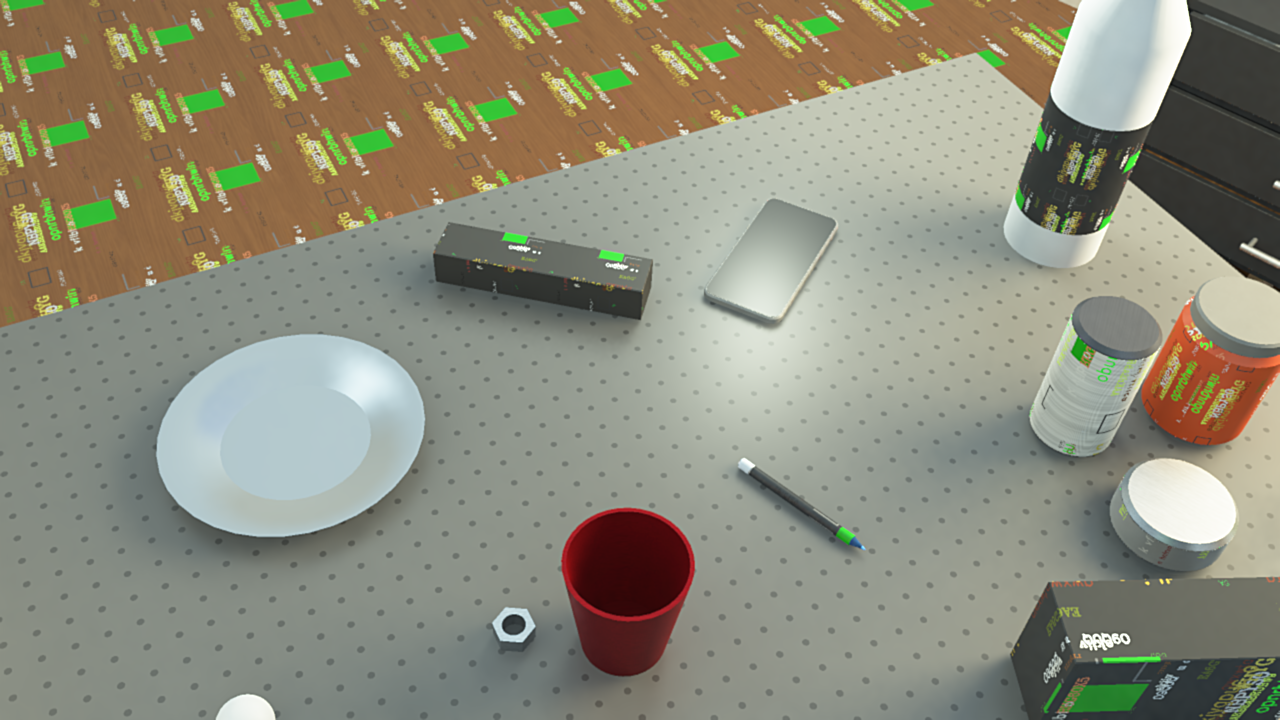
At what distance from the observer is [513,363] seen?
1011mm

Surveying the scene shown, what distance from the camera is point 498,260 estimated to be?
104.4 cm

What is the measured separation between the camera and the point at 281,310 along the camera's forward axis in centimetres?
104.1

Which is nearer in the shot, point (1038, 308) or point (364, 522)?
point (364, 522)

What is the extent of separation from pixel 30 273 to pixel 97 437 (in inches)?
59.07

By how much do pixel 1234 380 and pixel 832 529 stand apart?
1.073 feet

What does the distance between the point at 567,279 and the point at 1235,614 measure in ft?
1.84

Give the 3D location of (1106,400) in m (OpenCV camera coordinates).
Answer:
(0.351, 0.030, 0.913)

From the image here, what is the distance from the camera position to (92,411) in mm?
957

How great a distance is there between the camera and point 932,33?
2.93 metres

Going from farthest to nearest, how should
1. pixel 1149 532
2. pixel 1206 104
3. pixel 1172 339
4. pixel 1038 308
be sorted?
pixel 1206 104, pixel 1038 308, pixel 1172 339, pixel 1149 532

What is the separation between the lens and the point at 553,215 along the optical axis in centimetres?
114.1

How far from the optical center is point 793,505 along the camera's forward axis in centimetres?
92.0

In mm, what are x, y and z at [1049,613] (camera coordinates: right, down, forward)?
(262, 162, 776)

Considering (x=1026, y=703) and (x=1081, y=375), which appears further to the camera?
(x=1081, y=375)

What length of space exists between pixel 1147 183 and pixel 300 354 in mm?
1566

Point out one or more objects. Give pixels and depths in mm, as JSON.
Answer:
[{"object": "jar", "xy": [1216, 361], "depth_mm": 916}, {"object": "plate", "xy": [290, 435], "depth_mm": 944}]

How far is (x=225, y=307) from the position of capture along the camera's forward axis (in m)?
1.04
